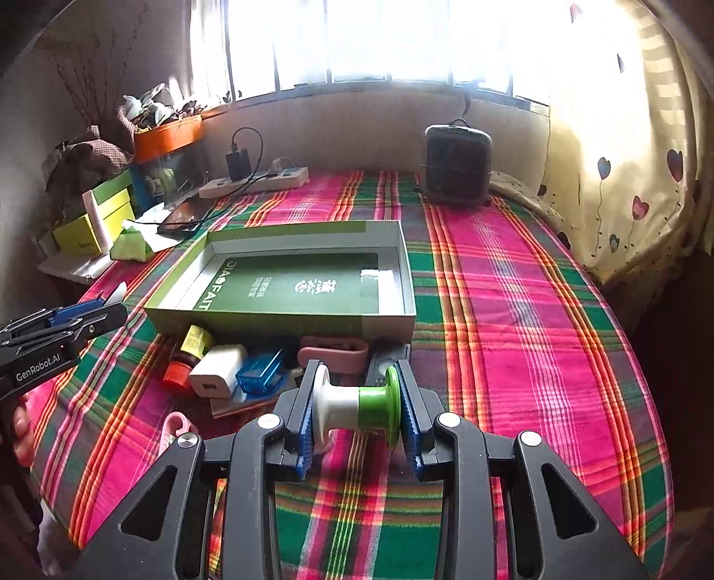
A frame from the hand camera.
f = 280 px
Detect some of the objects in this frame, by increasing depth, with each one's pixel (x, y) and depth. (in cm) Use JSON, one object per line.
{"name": "pink wristband", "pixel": [176, 424], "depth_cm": 14.2}
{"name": "white power adapter", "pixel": [213, 376], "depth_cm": 15.5}
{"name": "blue plastic object", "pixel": [255, 377], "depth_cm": 15.6}
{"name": "red bottle with yellow label", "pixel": [185, 355], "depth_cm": 17.0}
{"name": "blue plastic object", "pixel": [278, 380], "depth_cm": 17.5}
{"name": "pink wristband", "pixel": [342, 356], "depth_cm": 17.8}
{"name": "green cardboard box", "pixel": [340, 279], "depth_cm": 27.0}
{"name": "black portable speaker", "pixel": [458, 165], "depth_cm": 36.9}
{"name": "smartphone", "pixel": [180, 222], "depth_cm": 37.3}
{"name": "orange storage box", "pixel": [155, 143], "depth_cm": 44.9}
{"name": "white power strip", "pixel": [295, 177], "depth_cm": 49.5}
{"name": "black charger", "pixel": [238, 162], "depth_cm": 49.9}

